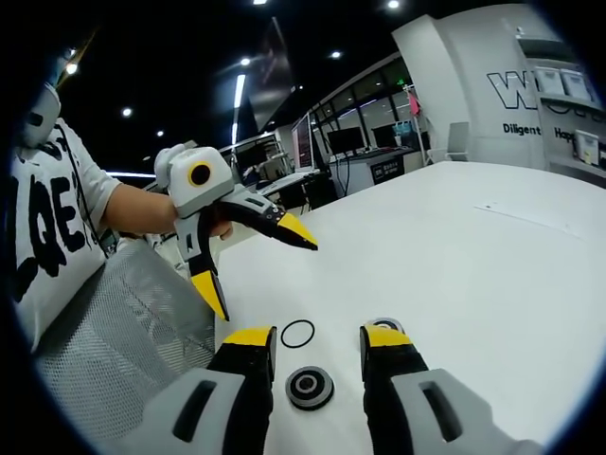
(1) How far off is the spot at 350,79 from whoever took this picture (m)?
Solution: About 3.28 meters
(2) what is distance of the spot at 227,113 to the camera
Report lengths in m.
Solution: About 3.37 meters
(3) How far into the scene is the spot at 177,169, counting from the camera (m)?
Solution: About 0.17 meters
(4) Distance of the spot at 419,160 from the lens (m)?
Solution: About 2.16 meters
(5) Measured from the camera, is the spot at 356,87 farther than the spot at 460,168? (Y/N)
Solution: Y
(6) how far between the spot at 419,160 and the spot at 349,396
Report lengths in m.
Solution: About 2.65 meters
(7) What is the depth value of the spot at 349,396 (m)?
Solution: About 0.13 meters
